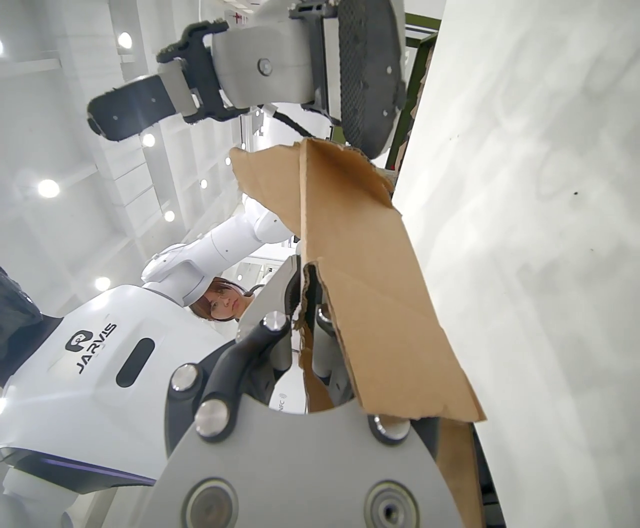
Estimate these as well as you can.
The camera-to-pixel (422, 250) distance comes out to 44.5 centimeters.
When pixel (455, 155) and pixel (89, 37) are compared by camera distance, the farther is pixel (89, 37).
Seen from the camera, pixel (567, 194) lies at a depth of 18.3 centimeters.
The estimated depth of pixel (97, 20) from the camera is 302.8 centimeters.
